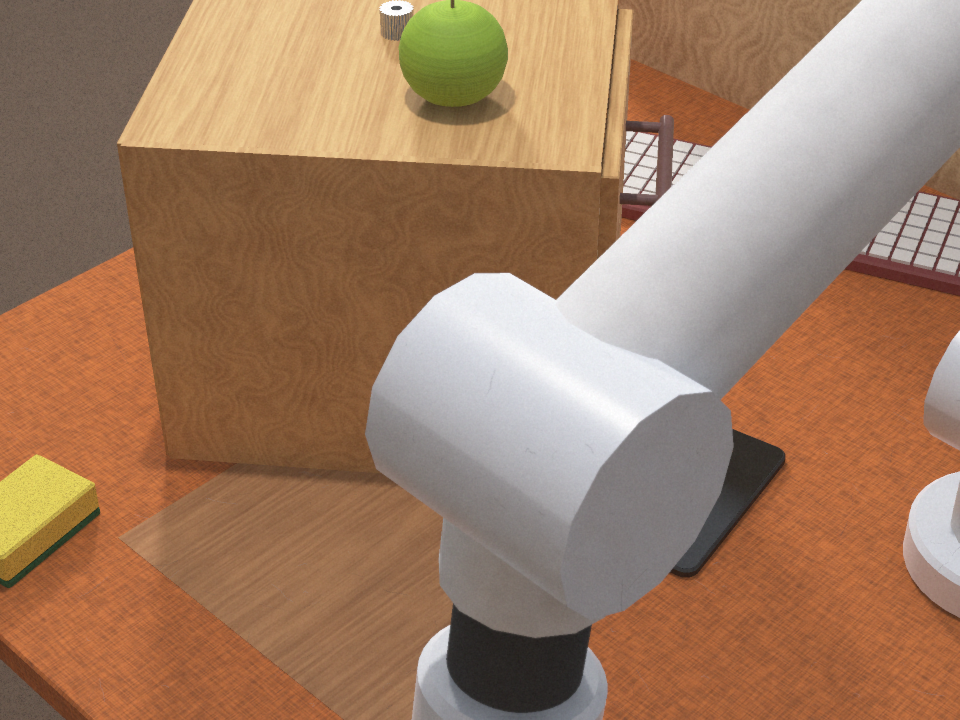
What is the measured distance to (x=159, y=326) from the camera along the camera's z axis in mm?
1185

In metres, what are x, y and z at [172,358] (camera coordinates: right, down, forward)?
(-0.219, -0.001, 1.202)

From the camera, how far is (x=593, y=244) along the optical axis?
110.2cm

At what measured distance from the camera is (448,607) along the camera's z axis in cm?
114.3

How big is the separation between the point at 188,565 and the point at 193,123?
1.000 feet

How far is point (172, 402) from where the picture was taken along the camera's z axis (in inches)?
48.34

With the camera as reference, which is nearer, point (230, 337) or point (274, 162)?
point (274, 162)

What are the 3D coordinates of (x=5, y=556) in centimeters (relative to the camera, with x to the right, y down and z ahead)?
(-32.1, 13.3, 114.2)

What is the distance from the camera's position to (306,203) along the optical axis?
1.107 metres

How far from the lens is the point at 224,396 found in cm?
121.9

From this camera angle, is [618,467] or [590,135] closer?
[618,467]

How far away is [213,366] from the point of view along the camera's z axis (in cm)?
120.2

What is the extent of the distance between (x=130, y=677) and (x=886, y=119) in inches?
25.08

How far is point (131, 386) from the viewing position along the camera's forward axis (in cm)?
133.0

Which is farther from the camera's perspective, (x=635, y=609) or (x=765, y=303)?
(x=635, y=609)

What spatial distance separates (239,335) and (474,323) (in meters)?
0.551

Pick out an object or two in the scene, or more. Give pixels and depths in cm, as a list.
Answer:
- gear [394,18]: 119.7 cm

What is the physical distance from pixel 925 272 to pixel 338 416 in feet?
1.743
